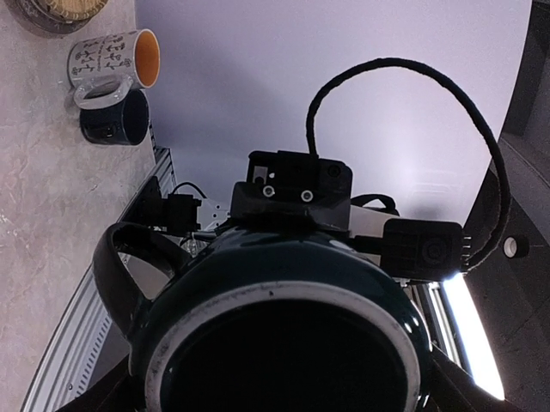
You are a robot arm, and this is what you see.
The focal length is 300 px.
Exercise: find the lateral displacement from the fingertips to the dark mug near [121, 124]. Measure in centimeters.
Maybe 21.8 centimeters to the left.
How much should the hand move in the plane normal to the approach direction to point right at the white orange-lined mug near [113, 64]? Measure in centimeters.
It's 21.3 centimeters to the left and 11.0 centimeters up.
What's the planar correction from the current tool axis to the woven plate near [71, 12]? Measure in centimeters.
The alignment correction needed for the woven plate near [71, 12] in the gripper's own frame is 25.9 centimeters to the left and 19.1 centimeters up.
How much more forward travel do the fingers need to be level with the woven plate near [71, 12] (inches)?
11.3 inches along the approach axis.
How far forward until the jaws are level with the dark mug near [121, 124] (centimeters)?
Around 33.4 centimeters forward.
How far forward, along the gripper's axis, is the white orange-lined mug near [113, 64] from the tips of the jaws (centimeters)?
31.8 centimeters.
